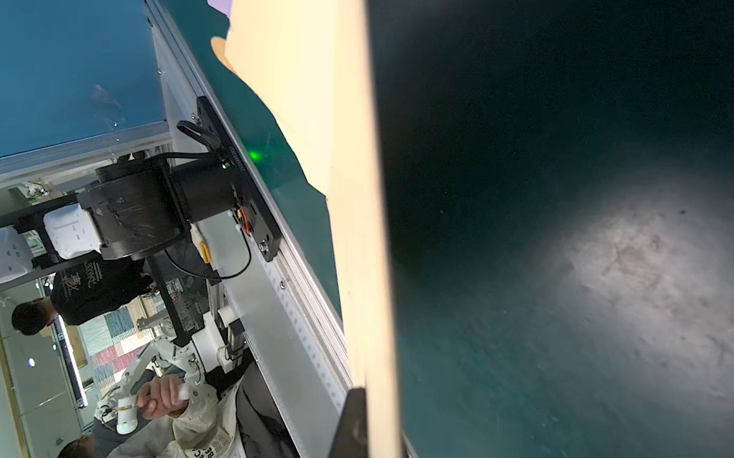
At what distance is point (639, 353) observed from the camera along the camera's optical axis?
0.398ft

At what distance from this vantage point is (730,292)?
0.10 meters

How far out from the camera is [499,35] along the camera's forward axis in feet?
0.39

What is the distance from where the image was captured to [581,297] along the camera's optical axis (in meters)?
0.13

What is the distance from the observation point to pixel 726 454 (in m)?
0.11

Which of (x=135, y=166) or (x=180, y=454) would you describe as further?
(x=180, y=454)

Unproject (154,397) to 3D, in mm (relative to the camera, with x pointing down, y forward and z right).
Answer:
(415, 952, -568)

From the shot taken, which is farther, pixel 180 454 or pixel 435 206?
pixel 180 454

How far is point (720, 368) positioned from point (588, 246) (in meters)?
0.04

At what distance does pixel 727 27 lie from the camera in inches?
3.09

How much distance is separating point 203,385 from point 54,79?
2.827ft

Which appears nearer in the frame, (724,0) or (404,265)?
(724,0)

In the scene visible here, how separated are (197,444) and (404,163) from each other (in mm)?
1227

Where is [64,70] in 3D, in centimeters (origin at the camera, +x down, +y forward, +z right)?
(-22.2, 50.8, -45.6)

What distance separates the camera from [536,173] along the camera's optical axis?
126 mm

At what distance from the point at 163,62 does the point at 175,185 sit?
0.942ft

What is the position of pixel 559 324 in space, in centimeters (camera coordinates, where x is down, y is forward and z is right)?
(3.4, 14.2, 7.4)

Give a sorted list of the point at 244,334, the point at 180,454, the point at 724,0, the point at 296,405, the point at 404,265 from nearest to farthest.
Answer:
the point at 724,0 → the point at 404,265 → the point at 296,405 → the point at 244,334 → the point at 180,454

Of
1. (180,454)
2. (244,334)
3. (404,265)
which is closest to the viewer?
(404,265)

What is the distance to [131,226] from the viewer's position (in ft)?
1.09

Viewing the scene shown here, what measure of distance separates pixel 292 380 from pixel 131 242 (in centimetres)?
32.7

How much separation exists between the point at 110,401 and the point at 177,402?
159 mm

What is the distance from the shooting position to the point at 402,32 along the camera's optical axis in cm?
14.9
